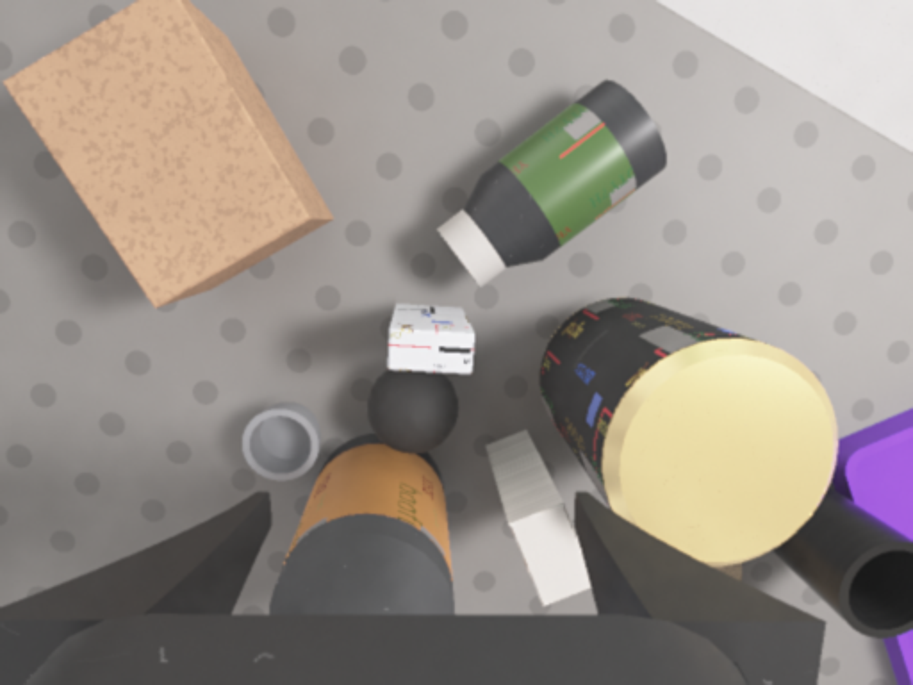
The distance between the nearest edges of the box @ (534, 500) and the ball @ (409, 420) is 2 cm.
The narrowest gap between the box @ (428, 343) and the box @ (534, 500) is 5 cm.
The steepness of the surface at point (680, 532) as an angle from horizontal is 0 deg.
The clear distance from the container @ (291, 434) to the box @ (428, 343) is 5 cm.
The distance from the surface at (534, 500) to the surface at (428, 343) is 7 cm.
